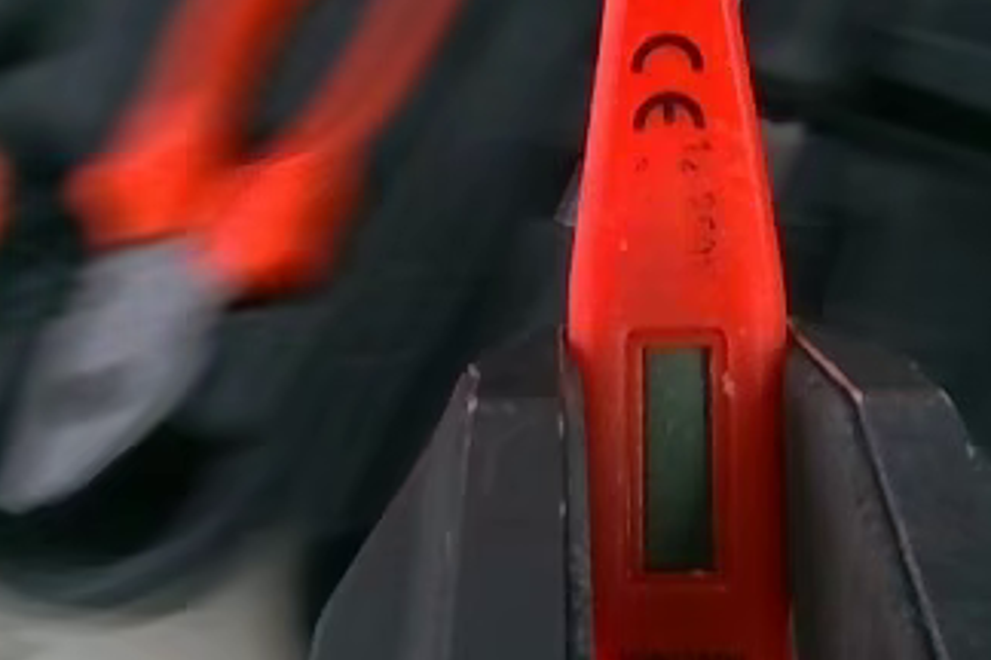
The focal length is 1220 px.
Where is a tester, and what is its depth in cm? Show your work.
Location: (637, 175)
Edges: (567, 287), (781, 282)
Size in the image = √((781 − 567)² + (287 − 282)²) = 214 px
Physical size ≈ 1.6 cm
Distance = focal length × physical size ÷ size in the image = 1220 × 1.6 ÷ 214 = 9.1 cm
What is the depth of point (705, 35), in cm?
9.6
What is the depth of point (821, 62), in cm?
23.4
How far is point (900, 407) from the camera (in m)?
0.079
